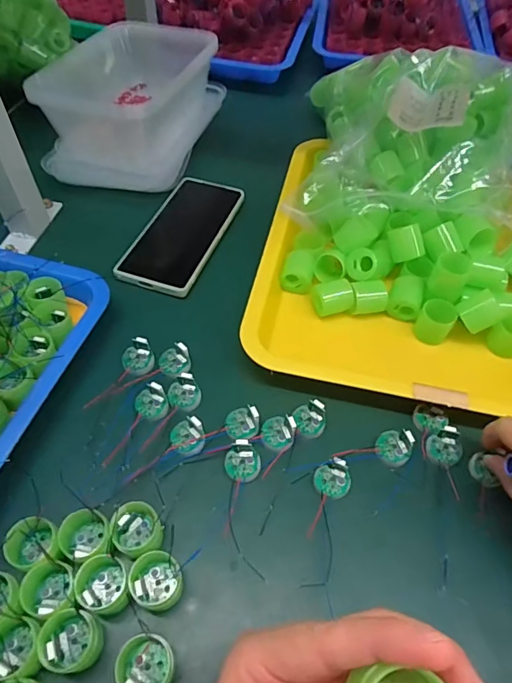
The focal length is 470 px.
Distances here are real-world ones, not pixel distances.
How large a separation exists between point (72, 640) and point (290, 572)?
0.134 meters

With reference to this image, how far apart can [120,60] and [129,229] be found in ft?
0.741

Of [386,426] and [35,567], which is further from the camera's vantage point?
[386,426]

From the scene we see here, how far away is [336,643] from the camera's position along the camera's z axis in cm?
15.4

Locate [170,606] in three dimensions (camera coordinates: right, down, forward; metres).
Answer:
(-0.053, 0.165, 0.289)

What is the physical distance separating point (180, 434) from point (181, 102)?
38.1 cm

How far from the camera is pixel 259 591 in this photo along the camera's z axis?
295 millimetres

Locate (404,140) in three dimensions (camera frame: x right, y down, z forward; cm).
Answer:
(15.2, -20.6, 47.6)

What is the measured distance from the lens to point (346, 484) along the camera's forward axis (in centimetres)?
32.7

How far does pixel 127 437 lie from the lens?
0.344 metres

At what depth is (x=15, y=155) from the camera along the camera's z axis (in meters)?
0.414

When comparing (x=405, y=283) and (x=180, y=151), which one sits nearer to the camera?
(x=405, y=283)

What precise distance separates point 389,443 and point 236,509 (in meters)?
0.122

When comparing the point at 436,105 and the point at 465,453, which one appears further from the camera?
the point at 436,105

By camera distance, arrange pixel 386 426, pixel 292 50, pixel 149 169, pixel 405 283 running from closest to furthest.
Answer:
pixel 386 426 < pixel 405 283 < pixel 149 169 < pixel 292 50

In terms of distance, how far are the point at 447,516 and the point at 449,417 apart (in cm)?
7.5

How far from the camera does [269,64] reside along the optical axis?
0.656 metres

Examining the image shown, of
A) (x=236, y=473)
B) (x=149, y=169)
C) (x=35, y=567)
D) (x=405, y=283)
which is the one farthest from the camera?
(x=149, y=169)

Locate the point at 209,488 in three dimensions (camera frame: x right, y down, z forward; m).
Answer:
(-0.033, 0.104, 0.330)

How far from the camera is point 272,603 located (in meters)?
0.289

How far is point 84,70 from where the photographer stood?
0.507 metres

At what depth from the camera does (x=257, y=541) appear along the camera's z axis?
312mm

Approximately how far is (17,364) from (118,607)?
7.33 inches
